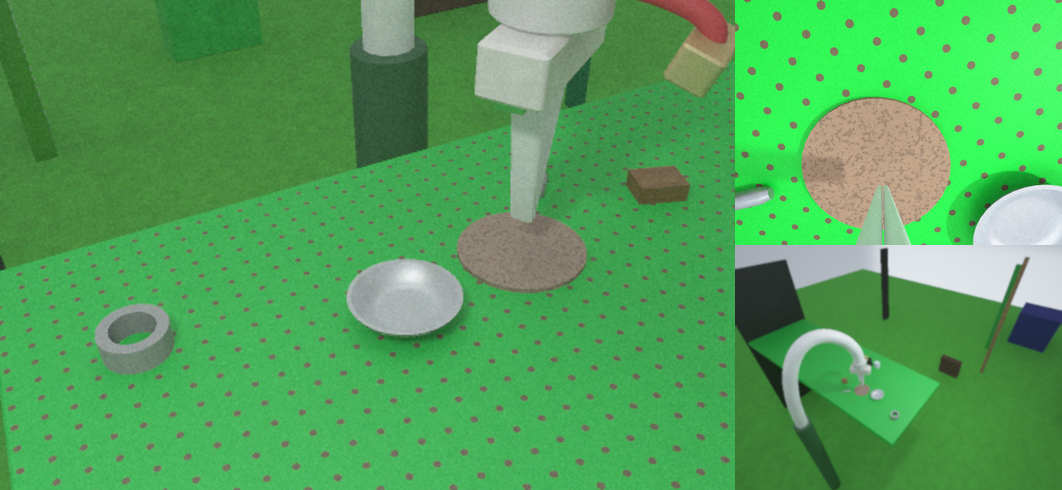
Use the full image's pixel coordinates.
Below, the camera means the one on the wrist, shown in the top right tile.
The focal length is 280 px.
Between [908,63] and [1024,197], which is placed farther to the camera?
[1024,197]

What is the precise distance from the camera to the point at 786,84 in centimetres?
16.6

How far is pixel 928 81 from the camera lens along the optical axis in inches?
6.66

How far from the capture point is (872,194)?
190 millimetres

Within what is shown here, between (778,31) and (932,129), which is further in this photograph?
(932,129)

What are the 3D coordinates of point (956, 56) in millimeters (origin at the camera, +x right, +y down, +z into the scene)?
(33, -38, 165)

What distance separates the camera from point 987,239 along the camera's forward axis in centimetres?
20.3

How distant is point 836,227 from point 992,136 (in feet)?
0.42

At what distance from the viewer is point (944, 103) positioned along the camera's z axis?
0.17 metres

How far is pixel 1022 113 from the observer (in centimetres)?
17.9

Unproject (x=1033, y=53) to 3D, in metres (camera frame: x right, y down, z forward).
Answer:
(0.078, -0.040, 0.166)

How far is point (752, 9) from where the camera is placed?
151 millimetres

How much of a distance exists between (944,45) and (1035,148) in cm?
9.1

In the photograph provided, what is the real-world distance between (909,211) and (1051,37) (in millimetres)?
139

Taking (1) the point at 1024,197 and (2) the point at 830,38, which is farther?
(1) the point at 1024,197

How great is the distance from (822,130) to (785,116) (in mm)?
25

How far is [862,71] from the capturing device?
0.17 metres
